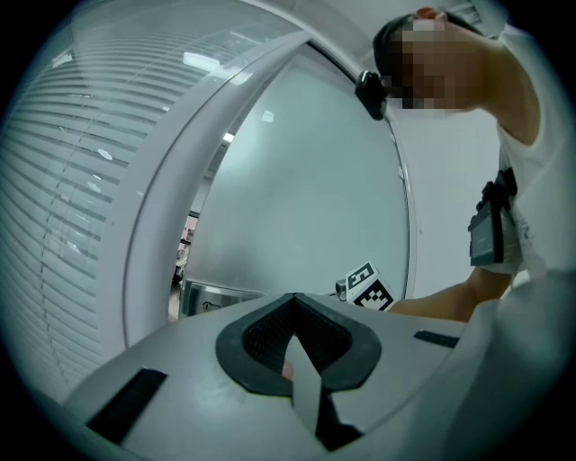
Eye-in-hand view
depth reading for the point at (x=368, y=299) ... 17.8 centimeters
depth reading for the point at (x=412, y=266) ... 53.5 centimeters
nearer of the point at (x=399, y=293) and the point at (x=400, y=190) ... the point at (x=399, y=293)
